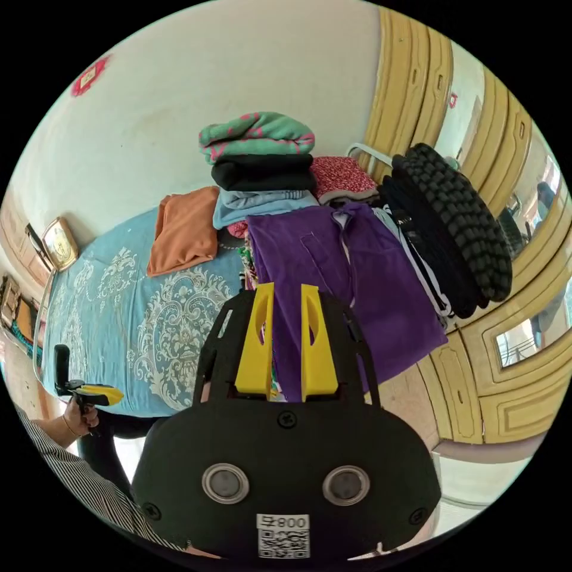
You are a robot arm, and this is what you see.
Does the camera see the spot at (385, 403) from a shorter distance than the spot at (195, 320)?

no

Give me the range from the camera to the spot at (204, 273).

55.6 centimetres

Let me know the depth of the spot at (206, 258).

56.1 centimetres

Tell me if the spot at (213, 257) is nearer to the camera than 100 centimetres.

yes

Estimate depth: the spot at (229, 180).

42.9 centimetres

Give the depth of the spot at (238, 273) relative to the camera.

56.3 centimetres

